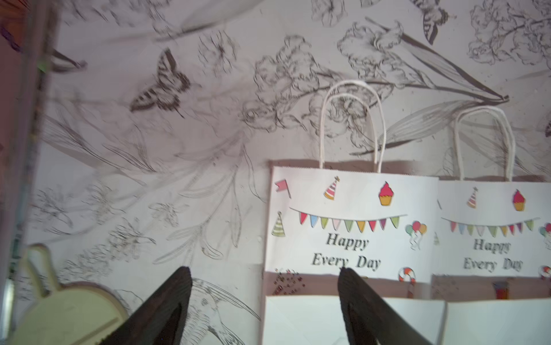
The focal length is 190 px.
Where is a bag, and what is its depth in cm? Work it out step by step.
Pixel: (358, 220)
Endpoints: (271, 186), (436, 191)
Size in the image = √((436 - 271)² + (191 - 186)²) = 165 px
Real size ≈ 22.6 cm
Depth = focal length × real size / size in the image = 190 × 22.6 / 165 = 26.0 cm
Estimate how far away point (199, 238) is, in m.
0.237
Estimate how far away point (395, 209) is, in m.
0.258
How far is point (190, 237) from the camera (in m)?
0.237
